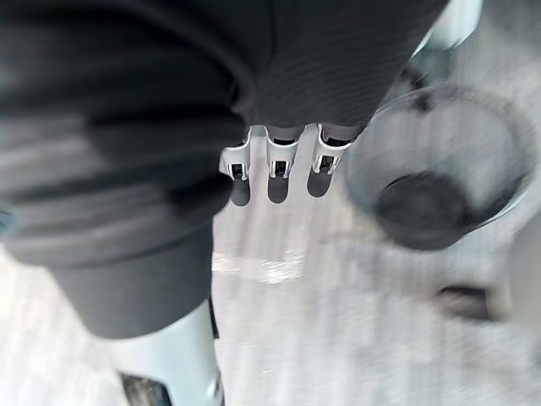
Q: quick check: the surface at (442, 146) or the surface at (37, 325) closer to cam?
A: The surface at (442, 146)
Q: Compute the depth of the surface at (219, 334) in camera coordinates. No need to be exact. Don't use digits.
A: Sixty-eight centimetres
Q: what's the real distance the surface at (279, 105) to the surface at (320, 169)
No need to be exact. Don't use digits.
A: Nine centimetres
